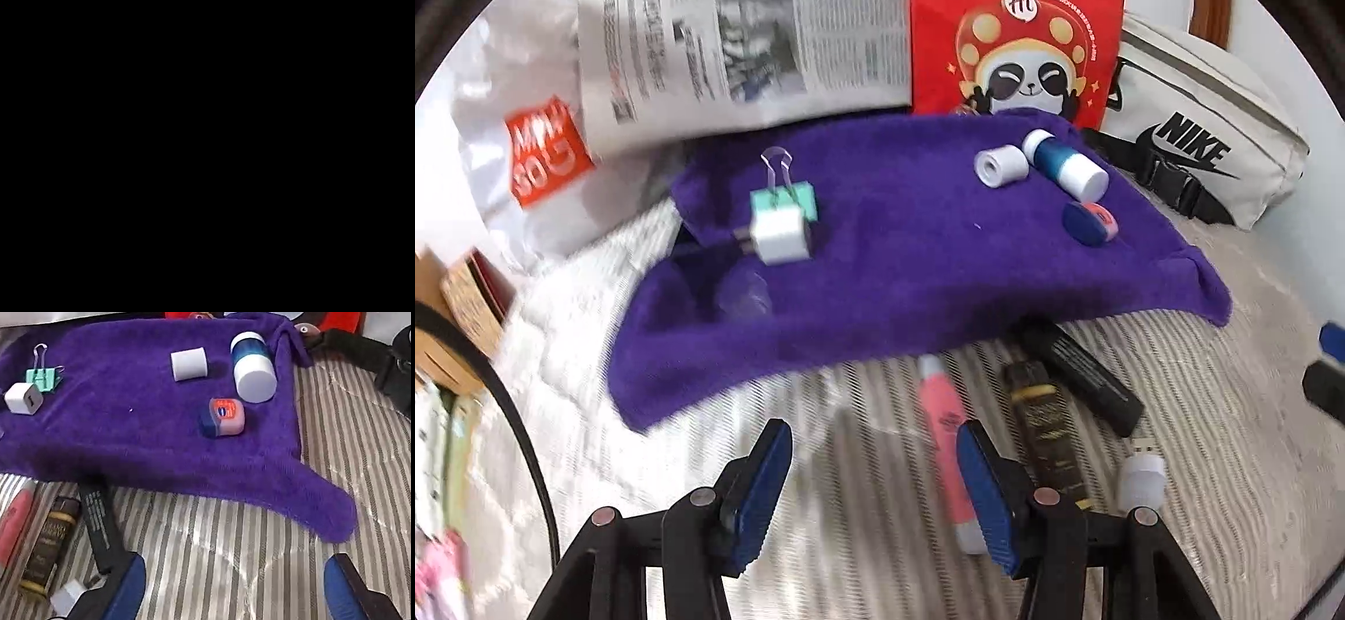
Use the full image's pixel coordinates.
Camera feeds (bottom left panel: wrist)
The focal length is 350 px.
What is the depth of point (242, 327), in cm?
35.0
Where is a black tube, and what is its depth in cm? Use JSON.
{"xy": [100, 525], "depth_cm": 21.9}
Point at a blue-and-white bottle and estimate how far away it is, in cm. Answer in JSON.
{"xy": [253, 367], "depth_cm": 28.6}
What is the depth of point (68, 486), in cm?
25.3
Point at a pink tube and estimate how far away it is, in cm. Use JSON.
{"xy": [8, 531], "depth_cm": 21.3}
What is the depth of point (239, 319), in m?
0.352
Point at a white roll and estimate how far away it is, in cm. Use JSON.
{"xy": [188, 363], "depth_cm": 31.7}
